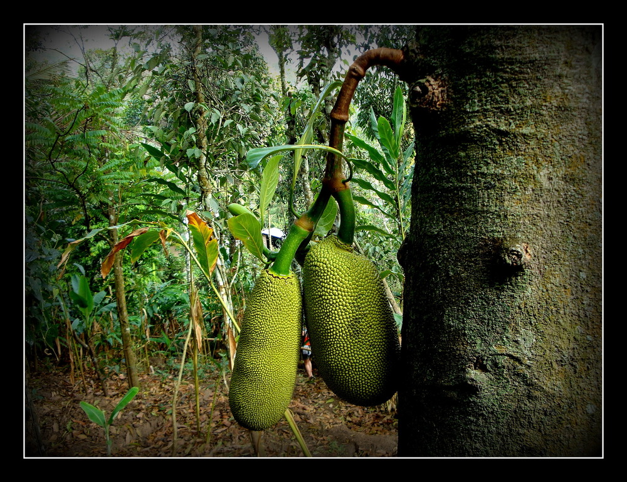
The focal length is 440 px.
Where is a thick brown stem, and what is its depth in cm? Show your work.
Location: (348, 95)
Edge pixels: (324, 175), (382, 47)
Apparent size = sqrt((382 - 324)**2 + (175 - 47)**2) = 141 px
Physical size ~ 26.0 cm
Depth = focal length * physical size / apparent size = 440 * 26.0 / 141 = 81.1 cm
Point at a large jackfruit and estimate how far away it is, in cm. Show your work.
Location: (350, 323)
Edge pixels: (326, 238), (372, 403)
Apparent size = sqrt((372 - 326)**2 + (403 - 238)**2) = 171 px
Physical size ~ 33.2 cm
Depth = focal length * physical size / apparent size = 440 * 33.2 / 171 = 85.4 cm
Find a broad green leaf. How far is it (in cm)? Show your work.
Location: (267, 151)
Edge pixels: (246, 157), (340, 151)
Apparent size = sqrt((340 - 246)**2 + (157 - 151)**2) = 94 px
Physical size ~ 17.3 cm
Depth = focal length * physical size / apparent size = 440 * 17.3 / 94 = 81.0 cm
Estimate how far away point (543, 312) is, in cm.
64.9
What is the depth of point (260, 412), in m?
0.89
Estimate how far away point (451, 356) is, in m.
0.68
